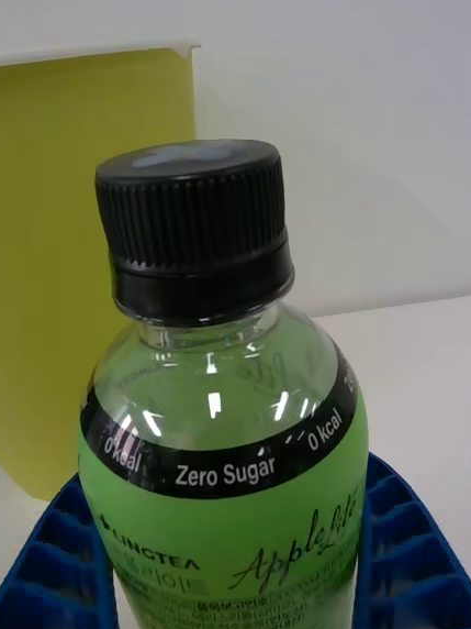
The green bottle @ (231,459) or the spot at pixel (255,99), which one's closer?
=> the green bottle @ (231,459)
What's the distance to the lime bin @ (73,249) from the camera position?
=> 6.8 in
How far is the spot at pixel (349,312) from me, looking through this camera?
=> 16.1 in
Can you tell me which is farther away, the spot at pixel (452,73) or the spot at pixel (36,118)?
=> the spot at pixel (452,73)
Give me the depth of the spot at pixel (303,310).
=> 16.3 in
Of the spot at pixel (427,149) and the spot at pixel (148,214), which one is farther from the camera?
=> the spot at pixel (427,149)
